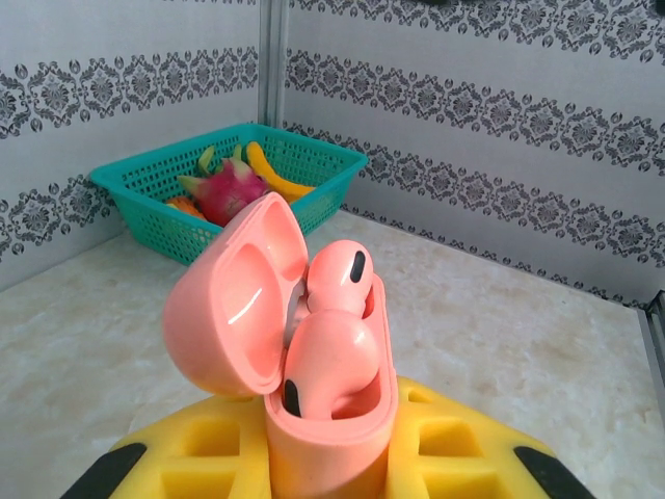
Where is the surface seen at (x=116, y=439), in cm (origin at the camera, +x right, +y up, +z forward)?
(-17.6, -15.7, 34.2)

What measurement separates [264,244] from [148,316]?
43.6 cm

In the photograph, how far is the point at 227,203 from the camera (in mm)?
554

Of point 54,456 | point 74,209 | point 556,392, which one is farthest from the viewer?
point 74,209

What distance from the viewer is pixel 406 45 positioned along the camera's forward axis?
648mm

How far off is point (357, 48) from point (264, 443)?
73.0 centimetres

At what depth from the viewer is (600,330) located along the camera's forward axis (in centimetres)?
53.2

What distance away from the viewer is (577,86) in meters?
0.566

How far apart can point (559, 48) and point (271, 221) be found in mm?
634

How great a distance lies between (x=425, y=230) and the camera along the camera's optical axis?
77.2 centimetres

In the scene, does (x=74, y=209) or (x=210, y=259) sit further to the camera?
(x=74, y=209)

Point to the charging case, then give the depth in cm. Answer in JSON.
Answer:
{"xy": [335, 442], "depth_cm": 5.6}

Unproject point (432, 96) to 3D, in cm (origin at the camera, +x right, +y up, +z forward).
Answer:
(17.5, 25.5, 66.3)

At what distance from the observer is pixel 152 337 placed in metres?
0.440

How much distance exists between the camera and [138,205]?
477mm

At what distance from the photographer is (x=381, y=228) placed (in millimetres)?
703

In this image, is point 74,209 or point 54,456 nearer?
point 54,456

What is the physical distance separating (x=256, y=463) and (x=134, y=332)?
1.438 ft
